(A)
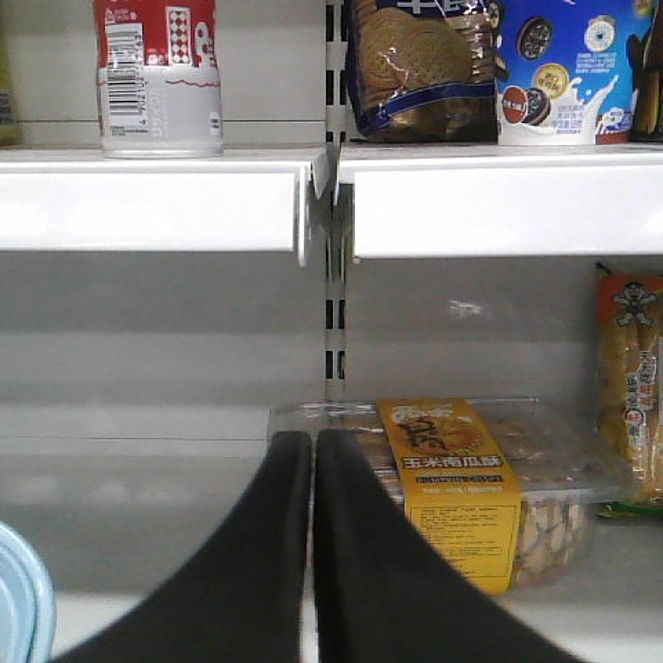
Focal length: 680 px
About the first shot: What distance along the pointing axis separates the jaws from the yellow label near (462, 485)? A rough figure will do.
10 inches
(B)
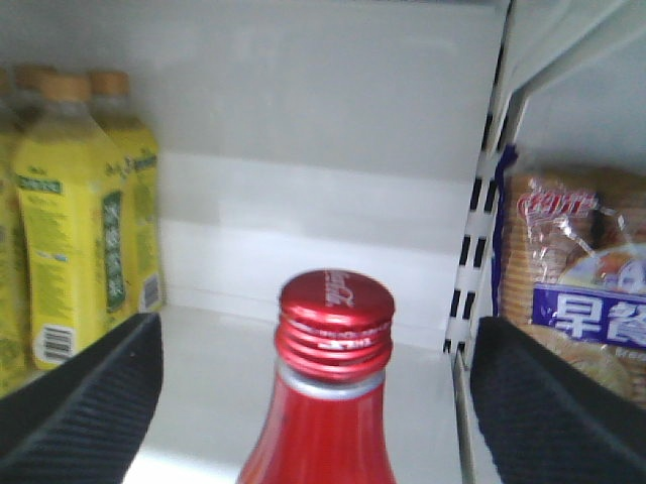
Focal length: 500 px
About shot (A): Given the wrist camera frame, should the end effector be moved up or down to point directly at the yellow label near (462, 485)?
down
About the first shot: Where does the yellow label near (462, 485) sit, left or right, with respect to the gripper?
right
